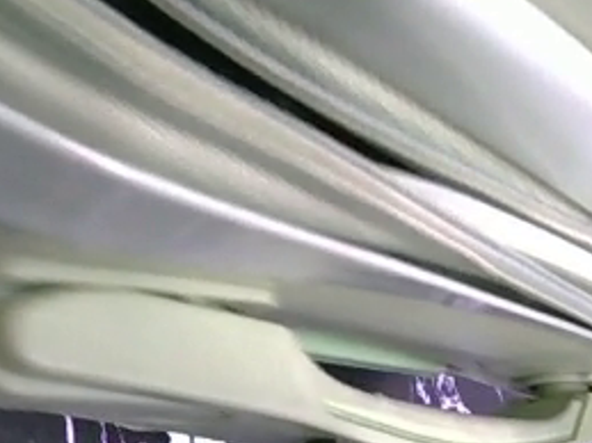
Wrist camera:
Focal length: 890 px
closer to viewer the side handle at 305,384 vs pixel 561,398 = the side handle at 305,384
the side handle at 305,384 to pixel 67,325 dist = 4 cm
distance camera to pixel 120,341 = 11 cm
